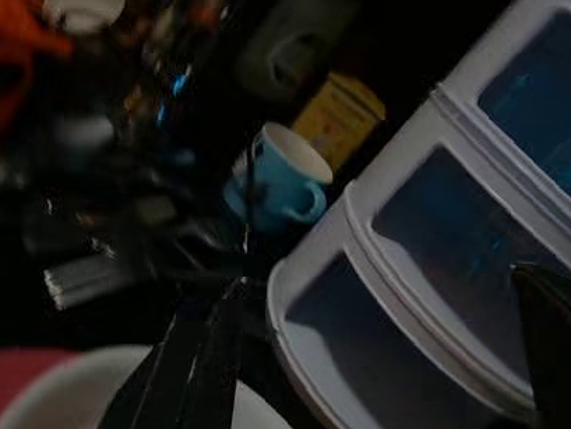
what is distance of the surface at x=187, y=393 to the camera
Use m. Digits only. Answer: 0.077
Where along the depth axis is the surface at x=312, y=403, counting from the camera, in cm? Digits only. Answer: 41.1
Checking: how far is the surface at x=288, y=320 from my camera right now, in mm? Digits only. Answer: 429
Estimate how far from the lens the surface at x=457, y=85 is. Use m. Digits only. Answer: 0.355
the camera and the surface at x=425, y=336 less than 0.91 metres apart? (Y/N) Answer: Y
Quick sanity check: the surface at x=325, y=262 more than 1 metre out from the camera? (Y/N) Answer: N
